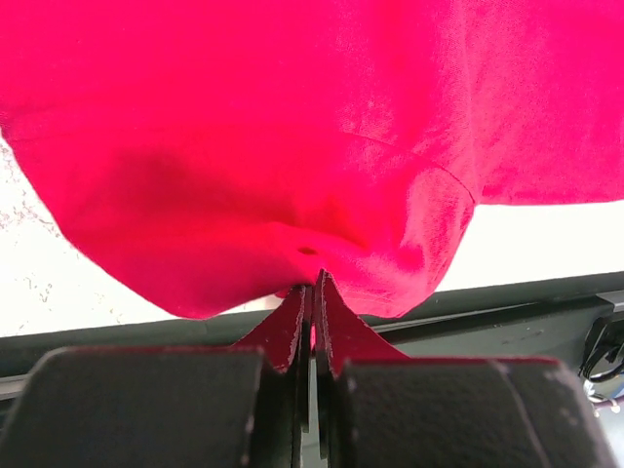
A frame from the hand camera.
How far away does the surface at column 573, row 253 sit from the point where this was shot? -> Somewhere near 12.1 inches.
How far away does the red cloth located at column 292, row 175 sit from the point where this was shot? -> Somewhere near 6.3 inches.
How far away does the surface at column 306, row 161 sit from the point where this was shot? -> Somewhere near 6.4 inches.
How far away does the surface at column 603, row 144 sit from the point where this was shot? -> Somewhere near 9.6 inches.
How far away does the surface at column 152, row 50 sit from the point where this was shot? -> Somewhere near 5.1 inches.
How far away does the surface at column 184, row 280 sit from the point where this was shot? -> Somewhere near 6.0 inches.
